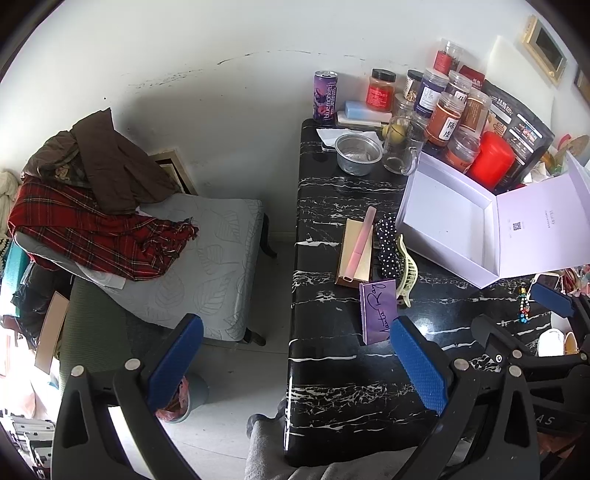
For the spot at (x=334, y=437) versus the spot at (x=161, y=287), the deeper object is the spot at (x=161, y=287).
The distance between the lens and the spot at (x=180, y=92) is 46.5 cm.
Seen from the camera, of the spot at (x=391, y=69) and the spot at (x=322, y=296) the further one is the spot at (x=391, y=69).
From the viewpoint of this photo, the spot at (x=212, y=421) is 81.7 cm away.
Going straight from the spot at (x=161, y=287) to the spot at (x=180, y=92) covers 58.6 cm.
